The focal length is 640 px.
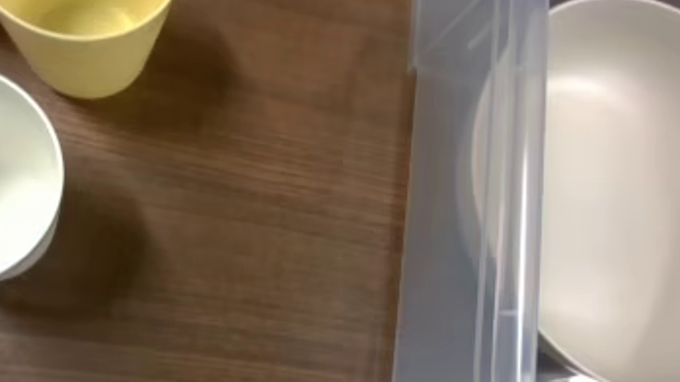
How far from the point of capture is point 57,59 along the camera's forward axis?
0.784 ft

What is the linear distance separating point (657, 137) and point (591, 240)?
0.226 ft

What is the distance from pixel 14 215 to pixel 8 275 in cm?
4.1

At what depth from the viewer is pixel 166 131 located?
30.6cm

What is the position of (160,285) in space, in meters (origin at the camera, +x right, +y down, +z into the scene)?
(-0.084, 0.044, 0.287)

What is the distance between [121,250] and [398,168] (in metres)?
0.15

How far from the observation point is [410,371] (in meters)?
0.30

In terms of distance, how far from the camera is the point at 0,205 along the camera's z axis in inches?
10.59

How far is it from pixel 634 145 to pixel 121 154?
0.27m

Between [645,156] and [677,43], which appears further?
[645,156]

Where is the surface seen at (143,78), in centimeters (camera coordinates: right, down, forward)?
(-9.7, -5.5, 30.9)

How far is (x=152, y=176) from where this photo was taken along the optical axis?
0.981 feet

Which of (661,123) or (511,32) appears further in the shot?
(661,123)

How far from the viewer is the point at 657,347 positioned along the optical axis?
0.32 m

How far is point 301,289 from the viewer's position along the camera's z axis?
0.31m

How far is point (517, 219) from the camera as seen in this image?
0.19 m

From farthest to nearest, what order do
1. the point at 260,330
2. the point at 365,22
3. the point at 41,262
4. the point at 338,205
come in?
the point at 365,22 → the point at 338,205 → the point at 260,330 → the point at 41,262

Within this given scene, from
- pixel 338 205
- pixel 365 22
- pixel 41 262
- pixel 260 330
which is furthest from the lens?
pixel 365 22

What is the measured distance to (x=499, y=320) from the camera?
190 mm

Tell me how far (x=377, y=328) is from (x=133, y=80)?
172 millimetres

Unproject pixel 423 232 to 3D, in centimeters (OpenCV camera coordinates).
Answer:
(4.2, 2.2, 32.5)

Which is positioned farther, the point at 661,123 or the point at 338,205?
the point at 661,123

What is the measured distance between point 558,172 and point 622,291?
0.07 m
